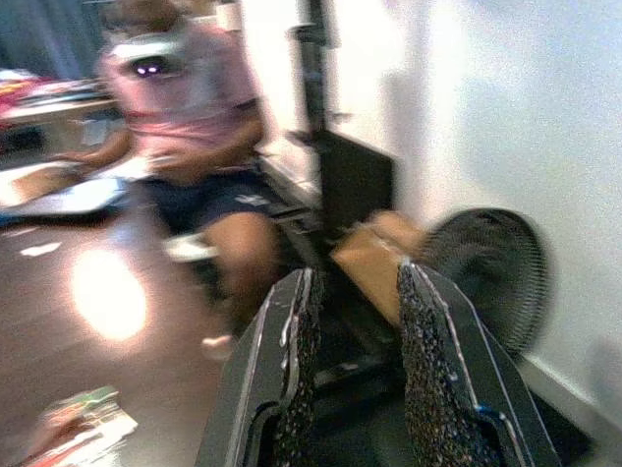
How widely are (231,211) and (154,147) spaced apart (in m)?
0.315

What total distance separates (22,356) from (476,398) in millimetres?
430

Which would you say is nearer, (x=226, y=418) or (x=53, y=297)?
(x=226, y=418)

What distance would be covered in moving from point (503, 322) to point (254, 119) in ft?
2.597

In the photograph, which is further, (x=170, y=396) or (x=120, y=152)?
(x=120, y=152)

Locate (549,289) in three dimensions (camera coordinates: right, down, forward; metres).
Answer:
(0.441, 0.103, 0.737)

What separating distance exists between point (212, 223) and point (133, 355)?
65.7cm

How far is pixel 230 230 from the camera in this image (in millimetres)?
945

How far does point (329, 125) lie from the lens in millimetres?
1087

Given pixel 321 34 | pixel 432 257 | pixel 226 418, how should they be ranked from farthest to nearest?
pixel 321 34 → pixel 432 257 → pixel 226 418

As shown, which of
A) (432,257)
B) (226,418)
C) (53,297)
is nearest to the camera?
(226,418)

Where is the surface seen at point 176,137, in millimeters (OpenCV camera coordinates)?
(-360, -258, 1075)

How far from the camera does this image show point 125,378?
12.54 inches

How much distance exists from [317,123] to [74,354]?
855 mm

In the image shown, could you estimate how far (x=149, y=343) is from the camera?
0.349 meters

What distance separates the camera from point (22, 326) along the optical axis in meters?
0.411

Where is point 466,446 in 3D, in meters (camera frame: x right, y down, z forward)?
(0.026, 0.036, 0.068)

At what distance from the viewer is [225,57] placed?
1.014 metres

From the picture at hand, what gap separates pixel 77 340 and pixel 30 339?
0.057 meters

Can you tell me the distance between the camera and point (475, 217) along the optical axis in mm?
685

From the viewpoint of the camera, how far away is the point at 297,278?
10.3 cm

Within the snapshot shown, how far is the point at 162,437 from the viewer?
0.268 m

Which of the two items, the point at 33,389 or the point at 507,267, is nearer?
the point at 33,389
